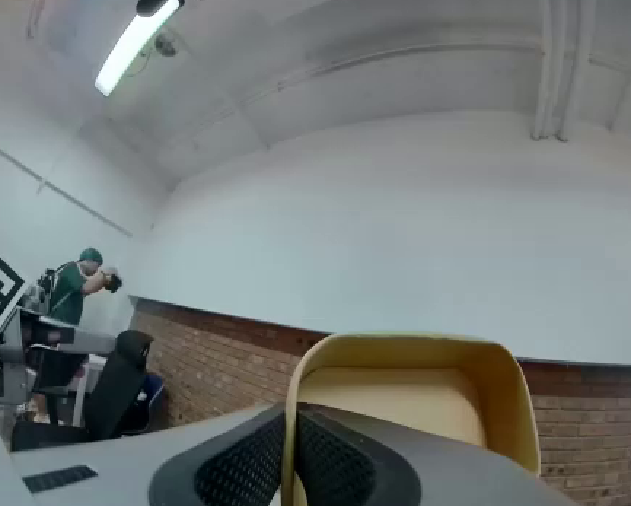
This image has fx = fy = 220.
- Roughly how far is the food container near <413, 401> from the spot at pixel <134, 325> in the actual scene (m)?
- 2.9 meters
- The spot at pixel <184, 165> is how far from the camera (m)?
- 2.5 meters
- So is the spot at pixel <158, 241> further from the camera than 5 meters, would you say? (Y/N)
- N
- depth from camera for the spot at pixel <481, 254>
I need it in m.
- 0.9 meters
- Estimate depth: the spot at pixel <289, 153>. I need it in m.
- 1.9 meters
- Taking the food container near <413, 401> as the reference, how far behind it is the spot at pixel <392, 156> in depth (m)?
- 1.3 meters
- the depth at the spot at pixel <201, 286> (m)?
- 1.5 meters
